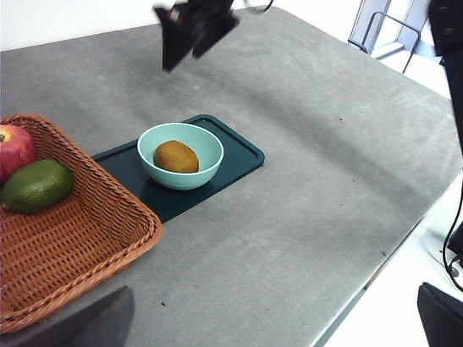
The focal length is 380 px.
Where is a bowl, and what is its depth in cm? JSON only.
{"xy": [179, 179], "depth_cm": 53.9}
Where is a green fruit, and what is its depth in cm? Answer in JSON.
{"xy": [36, 186], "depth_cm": 45.4}
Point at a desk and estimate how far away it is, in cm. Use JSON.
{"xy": [322, 194], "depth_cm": 63.8}
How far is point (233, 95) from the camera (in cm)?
79.8
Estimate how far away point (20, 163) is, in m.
0.471
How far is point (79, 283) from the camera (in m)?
0.376
